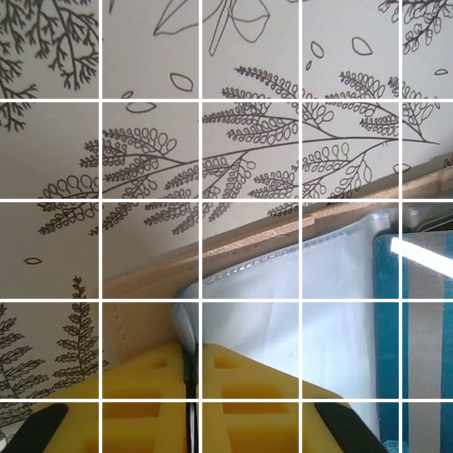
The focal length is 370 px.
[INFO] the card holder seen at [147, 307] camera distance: 9.0 centimeters
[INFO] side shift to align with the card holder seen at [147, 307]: left: 1.1 centimeters
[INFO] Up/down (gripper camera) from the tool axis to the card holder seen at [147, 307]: up
